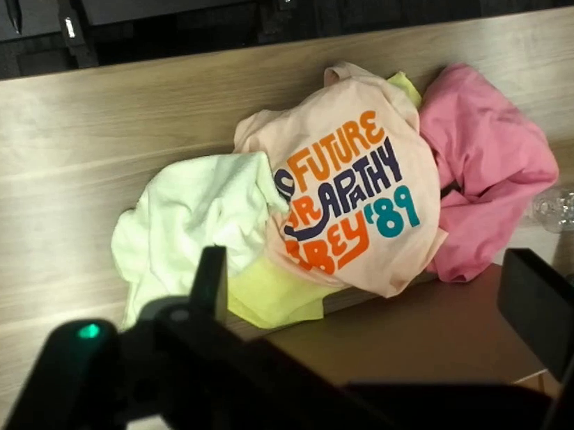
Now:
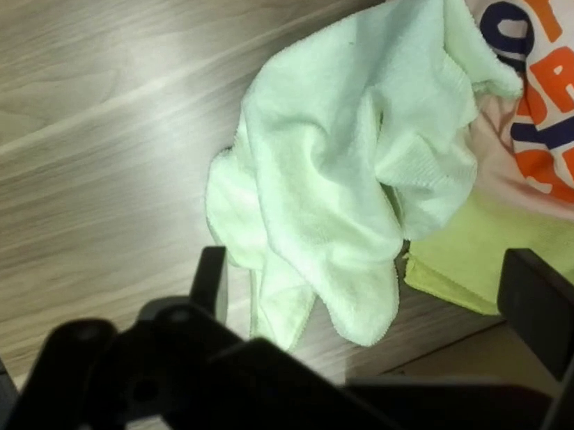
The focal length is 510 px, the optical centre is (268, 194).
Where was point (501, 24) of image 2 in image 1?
[282, 178]
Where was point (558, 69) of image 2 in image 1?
[303, 205]
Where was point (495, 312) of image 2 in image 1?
[267, 326]
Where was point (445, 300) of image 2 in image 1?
[240, 317]
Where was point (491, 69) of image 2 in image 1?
[275, 198]
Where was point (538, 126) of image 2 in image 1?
[294, 229]
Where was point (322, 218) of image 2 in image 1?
[181, 257]
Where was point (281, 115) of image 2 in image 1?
[168, 198]
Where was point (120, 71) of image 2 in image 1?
[75, 151]
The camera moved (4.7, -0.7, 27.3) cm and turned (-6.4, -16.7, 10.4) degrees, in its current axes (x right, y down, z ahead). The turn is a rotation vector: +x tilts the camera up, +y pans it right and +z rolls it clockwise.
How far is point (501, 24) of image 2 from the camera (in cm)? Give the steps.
In image 1: (282, 178)
Lens distortion: small
Without the rotation = (282, 178) rotated by (6.4, 16.7, -10.4) degrees = (428, 102)
Shift in y = 102 - 24 = 78 px
Pixels from centre = 102 - 194 = -92 px
Depth = (focal length · move down - pixels from centre · move ahead) / shift = (510 · (-0.7) - (-92) · 27.3) / 78 = (-357 - (-2511.6)) / 78 = 2154.6 / 78 = 27.6 cm
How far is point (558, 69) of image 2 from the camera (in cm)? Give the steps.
In image 1: (303, 205)
Lens distortion: small
Without the rotation = (303, 205) rotated by (6.4, 16.7, -10.4) degrees = (456, 125)
Shift in x = 456 - 558 = -102 px
Pixels from centre = 456 - 268 = 188 px
Depth = (focal length · move right - pixels from centre · move ahead) / shift = (510 · 4.7 - 188 · 27.3) / (-102) = (2397 - 5132.4) / (-102) = -2735.4 / (-102) = 26.8 cm
